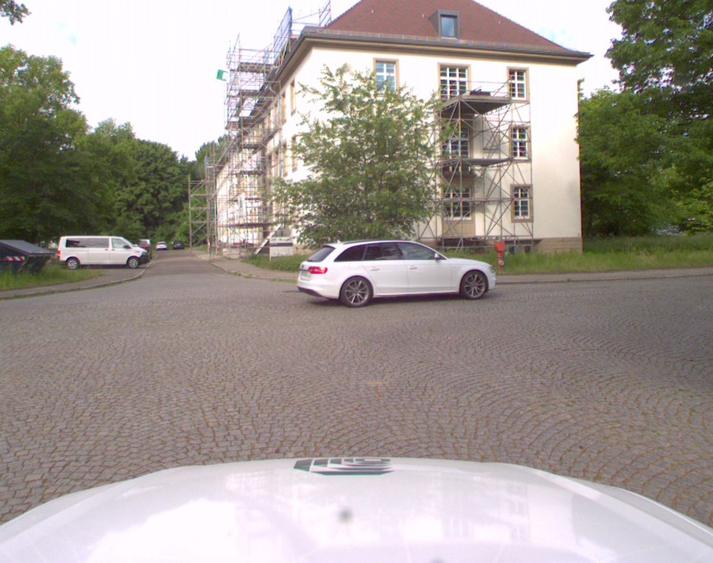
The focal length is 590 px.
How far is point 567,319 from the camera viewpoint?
10.2 m

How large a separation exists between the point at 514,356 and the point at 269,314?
5434 millimetres

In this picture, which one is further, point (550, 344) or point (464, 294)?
point (464, 294)

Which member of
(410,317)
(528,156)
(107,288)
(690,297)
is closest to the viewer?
(410,317)

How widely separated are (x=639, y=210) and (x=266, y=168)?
96.1 ft

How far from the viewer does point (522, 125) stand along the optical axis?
34902mm

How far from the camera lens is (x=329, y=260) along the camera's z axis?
12.6 meters

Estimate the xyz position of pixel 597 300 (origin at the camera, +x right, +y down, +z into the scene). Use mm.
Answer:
(5107, 382, 12885)

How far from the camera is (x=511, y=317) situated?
419 inches

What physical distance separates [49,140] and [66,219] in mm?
7176

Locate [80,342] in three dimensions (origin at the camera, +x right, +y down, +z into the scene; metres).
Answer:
(-4.11, 0.87, 8.71)

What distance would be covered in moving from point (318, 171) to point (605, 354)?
71.3ft

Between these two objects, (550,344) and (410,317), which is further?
(410,317)

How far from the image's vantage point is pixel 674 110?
26.0 m

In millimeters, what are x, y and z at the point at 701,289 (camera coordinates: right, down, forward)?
(8397, 149, 14844)

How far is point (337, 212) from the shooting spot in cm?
2650

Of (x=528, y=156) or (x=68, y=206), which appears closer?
(x=528, y=156)

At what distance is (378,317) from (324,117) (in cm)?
2223

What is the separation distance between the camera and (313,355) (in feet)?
25.0

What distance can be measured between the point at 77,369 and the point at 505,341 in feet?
18.4

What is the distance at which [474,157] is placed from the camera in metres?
30.5

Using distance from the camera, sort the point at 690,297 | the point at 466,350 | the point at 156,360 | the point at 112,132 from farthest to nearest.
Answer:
1. the point at 112,132
2. the point at 690,297
3. the point at 466,350
4. the point at 156,360

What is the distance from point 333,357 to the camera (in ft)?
25.1
